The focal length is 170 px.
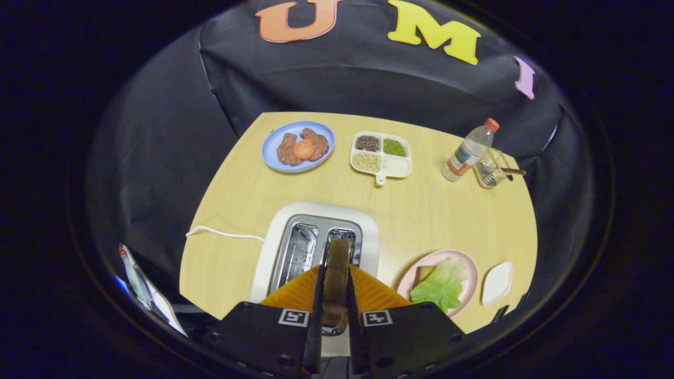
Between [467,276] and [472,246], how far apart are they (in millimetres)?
91

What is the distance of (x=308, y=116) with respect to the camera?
541 mm

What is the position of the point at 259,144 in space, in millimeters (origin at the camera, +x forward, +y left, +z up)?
(465, 258, 172)

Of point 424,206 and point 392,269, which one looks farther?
point 424,206

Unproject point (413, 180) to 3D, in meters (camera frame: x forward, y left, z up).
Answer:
(0.408, -0.184, 0.035)

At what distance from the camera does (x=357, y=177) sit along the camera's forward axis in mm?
407

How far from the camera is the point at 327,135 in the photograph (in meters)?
0.45

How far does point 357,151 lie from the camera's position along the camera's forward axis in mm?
425

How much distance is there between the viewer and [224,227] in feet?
1.05

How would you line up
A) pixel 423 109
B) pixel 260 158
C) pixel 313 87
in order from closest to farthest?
pixel 260 158
pixel 313 87
pixel 423 109

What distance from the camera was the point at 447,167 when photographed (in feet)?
1.28

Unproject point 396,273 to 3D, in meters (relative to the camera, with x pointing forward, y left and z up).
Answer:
(0.283, -0.106, -0.182)

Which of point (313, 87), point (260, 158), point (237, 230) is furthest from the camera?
point (313, 87)

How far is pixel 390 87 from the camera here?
489 mm

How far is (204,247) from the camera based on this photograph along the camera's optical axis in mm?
284

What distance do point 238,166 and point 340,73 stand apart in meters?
0.50

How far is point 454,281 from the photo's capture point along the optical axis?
0.23 m

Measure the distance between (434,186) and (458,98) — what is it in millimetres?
481

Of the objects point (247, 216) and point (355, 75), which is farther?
point (355, 75)

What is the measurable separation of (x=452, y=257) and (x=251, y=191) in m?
0.50

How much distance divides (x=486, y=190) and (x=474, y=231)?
0.20m

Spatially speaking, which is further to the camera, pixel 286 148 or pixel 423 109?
pixel 423 109

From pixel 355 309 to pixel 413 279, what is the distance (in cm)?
26.5
